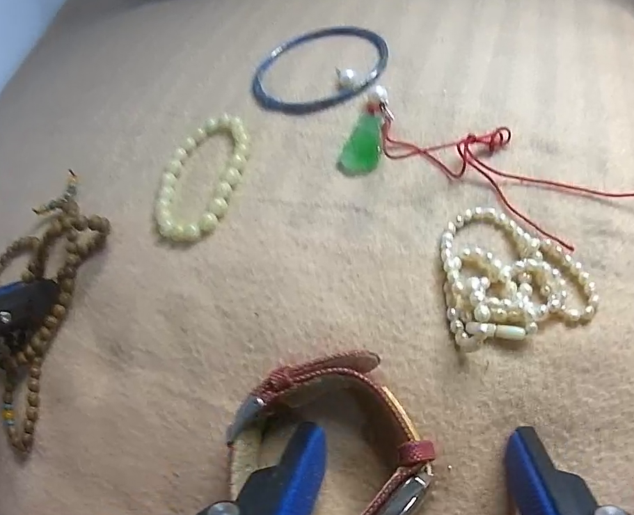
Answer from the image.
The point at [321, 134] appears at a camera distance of 182 mm.
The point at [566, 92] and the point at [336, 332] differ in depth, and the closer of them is the point at [336, 332].
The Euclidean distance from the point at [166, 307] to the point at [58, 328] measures 71 mm.
